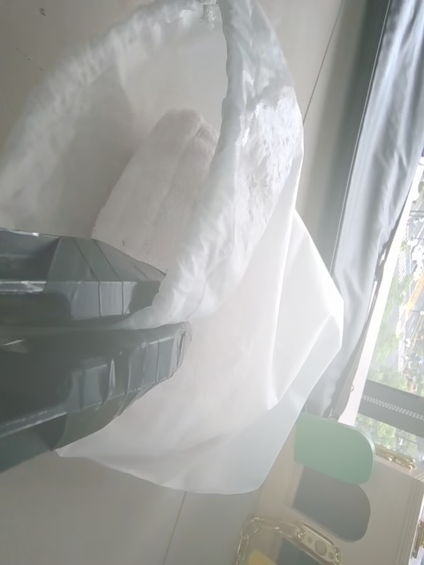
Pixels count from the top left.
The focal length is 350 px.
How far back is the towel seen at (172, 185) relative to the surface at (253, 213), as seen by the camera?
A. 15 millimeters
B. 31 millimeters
B. 31 millimeters
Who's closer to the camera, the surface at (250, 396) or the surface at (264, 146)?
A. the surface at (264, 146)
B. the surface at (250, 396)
A. the surface at (264, 146)
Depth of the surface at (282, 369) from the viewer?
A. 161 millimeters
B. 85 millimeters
A. 161 millimeters
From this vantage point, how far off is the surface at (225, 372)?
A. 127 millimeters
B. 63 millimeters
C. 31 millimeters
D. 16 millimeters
A. 127 millimeters
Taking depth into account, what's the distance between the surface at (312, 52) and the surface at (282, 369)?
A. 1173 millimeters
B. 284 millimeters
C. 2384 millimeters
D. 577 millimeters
B. 284 millimeters
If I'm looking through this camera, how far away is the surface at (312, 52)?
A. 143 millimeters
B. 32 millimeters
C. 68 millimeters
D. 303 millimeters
D. 303 millimeters
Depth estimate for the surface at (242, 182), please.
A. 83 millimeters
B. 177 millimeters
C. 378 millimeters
A. 83 millimeters
